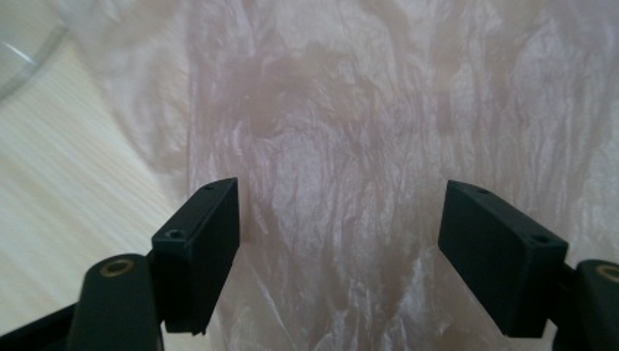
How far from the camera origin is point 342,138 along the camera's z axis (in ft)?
0.40

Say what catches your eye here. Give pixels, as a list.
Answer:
- crumpled clear plastic bag (329,146)

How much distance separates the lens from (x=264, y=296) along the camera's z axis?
11.5cm

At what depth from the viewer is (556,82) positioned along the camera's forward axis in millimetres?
118

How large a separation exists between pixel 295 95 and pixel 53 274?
0.12m

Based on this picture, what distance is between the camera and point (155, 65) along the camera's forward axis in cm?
13.1

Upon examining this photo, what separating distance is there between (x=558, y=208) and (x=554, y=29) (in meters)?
0.07

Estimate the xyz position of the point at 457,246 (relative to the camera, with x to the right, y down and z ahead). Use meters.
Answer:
(0.040, 0.019, 0.086)

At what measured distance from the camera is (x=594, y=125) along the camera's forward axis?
0.12 m

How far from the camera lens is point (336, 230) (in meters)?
0.12

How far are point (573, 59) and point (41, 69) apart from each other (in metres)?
0.21

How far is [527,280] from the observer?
6.5 centimetres

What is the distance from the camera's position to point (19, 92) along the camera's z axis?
0.14 m

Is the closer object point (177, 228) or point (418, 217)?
point (177, 228)

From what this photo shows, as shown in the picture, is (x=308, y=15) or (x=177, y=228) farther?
(x=308, y=15)

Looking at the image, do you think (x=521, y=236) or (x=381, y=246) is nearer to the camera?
(x=521, y=236)

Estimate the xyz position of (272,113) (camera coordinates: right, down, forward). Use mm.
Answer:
(-14, -24, 124)

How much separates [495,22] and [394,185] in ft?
0.25
